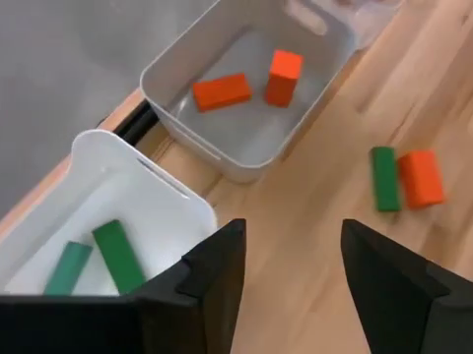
I need the distance from the fingertips to the green block at (108, 234). Give it in centimeters. Digits only.
24.8
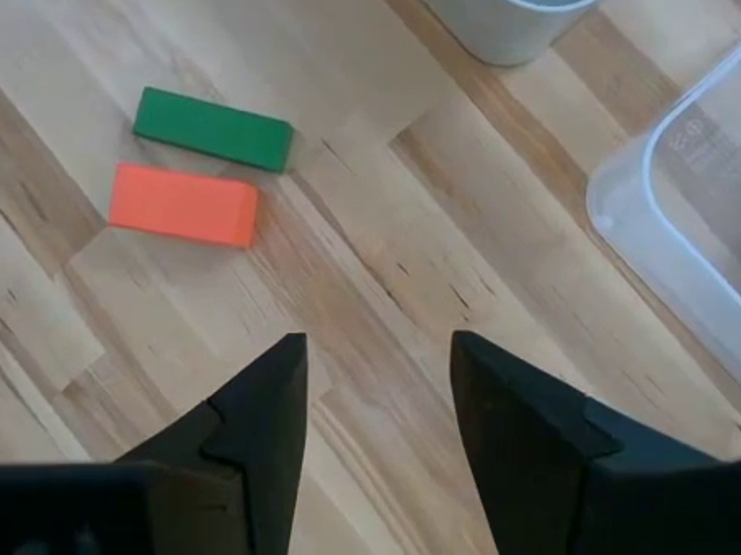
I need the distance from the fingertips to the green block at (229, 133). Give it in centimeters. Digits only.
17.6
